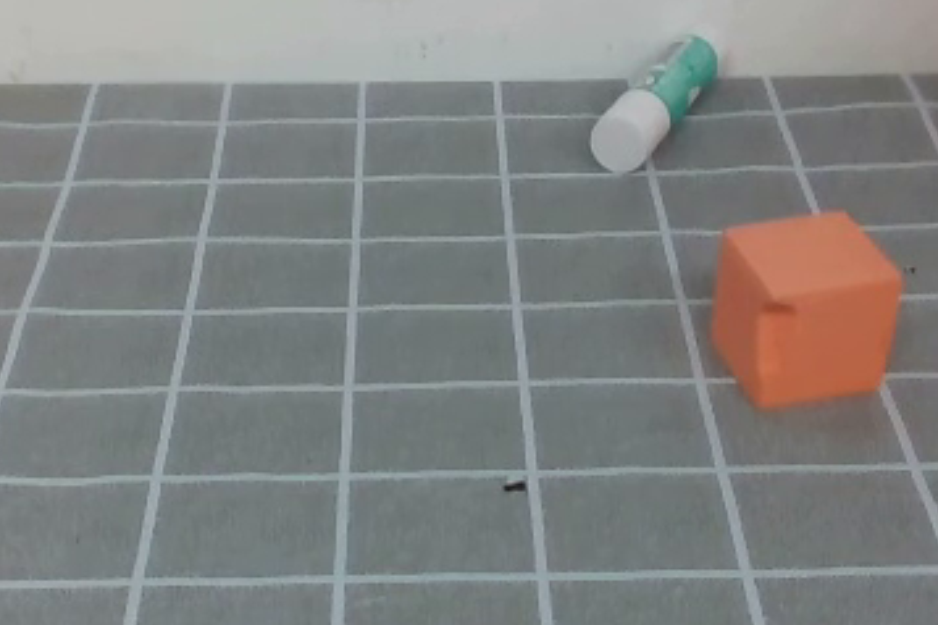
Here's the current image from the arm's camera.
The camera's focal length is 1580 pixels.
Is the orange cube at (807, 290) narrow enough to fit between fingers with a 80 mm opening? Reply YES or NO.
YES
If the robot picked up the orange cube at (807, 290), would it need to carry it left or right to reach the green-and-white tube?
left
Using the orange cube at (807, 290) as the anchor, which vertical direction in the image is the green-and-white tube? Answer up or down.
up
